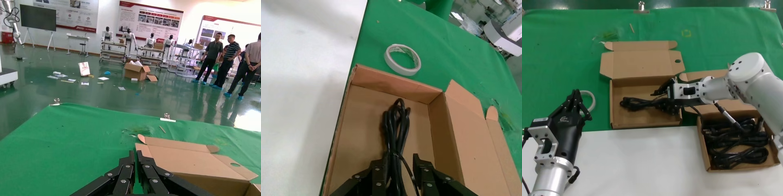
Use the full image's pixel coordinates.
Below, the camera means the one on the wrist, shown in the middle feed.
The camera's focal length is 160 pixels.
The z-distance from the camera to the spot at pixel (430,32) is 0.53 metres.
A string stretched from the spot at pixel (430,32) to the spot at pixel (474,73) would measure 0.20 metres.
The range from the camera to the spot at pixel (474,73) is 0.51 metres.
From the spot at pixel (275,76) to the spot at pixel (503,20) it is 4.88 metres.
The distance from the camera to the spot at pixel (268,154) is 0.19 metres.
